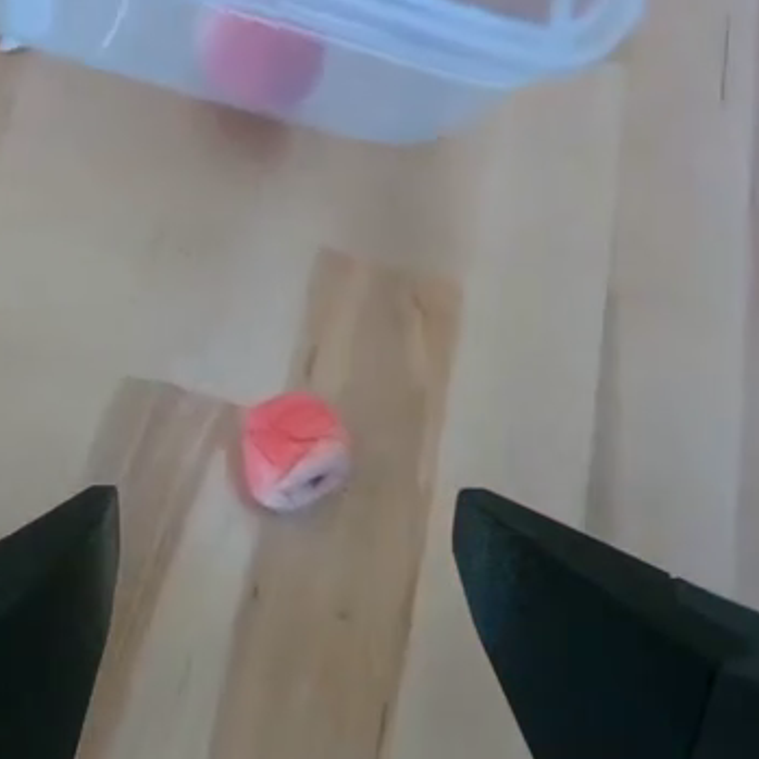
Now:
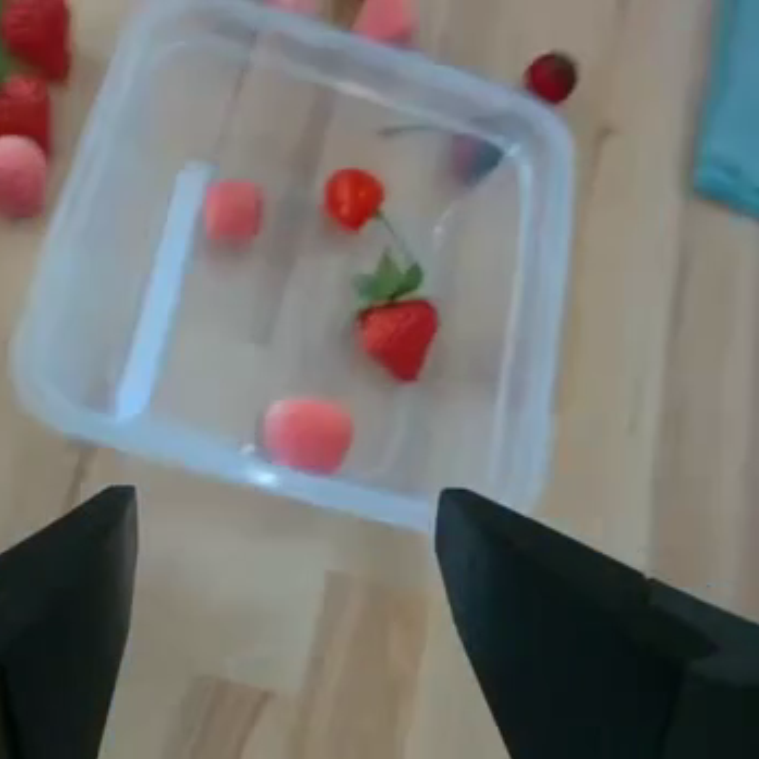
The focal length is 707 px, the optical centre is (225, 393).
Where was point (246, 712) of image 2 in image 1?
[206, 428]
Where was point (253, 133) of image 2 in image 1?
out of view
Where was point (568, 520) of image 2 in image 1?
[643, 200]
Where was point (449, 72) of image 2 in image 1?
out of view
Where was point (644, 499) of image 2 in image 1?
[740, 180]
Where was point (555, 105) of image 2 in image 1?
out of view
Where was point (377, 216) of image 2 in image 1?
out of view
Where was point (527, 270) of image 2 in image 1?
out of view
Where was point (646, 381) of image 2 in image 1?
[737, 38]
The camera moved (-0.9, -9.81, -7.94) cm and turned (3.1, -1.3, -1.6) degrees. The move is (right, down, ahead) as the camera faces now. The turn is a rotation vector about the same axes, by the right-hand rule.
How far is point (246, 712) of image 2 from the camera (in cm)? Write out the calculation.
Match in image 1: (206, 428)
Lens distortion: small
With the camera's turn undone = (206, 428) rotated by (-3.1, 1.3, 1.6) degrees = (220, 466)
Parallax in y = 466 - 712 = -246 px
Pixels from centre = 466 - 393 = 73 px
Depth = (focal length * move down - pixels from centre * move ahead) / parallax = (707 * (-9.81) - 73 * (-7.94)) / (-246) = (-6935.67 - (-579.62)) / (-246) = -6356.05 / (-246) = 25.8 cm
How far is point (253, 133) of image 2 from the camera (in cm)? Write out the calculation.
Match in image 1: out of view, so can't triangulate
Depth by eye ≈ 31.9 cm
